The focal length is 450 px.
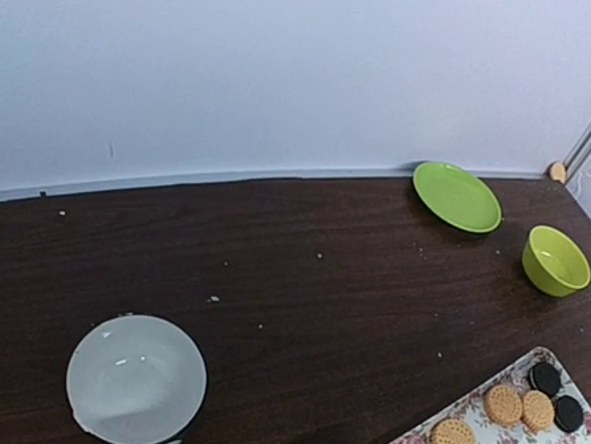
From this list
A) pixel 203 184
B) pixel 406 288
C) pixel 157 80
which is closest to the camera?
pixel 157 80

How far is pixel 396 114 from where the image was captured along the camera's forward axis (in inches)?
24.44

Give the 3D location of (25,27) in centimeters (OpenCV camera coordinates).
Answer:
(-27.2, -20.5, 37.1)

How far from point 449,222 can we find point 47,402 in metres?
0.54

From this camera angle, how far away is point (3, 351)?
1.143ft

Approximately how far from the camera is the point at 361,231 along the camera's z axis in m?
0.56

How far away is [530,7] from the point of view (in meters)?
0.53

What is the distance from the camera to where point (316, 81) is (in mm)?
541

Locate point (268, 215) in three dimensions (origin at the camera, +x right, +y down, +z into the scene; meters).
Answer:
(-0.033, -0.008, 0.549)

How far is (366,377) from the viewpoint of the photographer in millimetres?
422

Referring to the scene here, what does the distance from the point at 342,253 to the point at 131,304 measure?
0.25 m

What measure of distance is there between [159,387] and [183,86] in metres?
0.33

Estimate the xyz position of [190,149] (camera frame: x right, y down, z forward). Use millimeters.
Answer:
(-135, -95, 558)

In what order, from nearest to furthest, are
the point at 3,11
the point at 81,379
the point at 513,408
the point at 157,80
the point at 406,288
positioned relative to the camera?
the point at 81,379, the point at 3,11, the point at 513,408, the point at 157,80, the point at 406,288

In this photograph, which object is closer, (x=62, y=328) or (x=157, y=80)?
(x=62, y=328)

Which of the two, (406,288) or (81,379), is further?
(406,288)

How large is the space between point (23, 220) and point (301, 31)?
0.39m

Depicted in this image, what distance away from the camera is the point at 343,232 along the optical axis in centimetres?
55.6

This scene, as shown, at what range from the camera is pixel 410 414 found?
40.1 centimetres

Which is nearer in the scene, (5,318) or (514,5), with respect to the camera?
(5,318)

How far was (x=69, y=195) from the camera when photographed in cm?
50.0

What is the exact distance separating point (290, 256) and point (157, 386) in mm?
221

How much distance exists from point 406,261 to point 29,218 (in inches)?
18.22
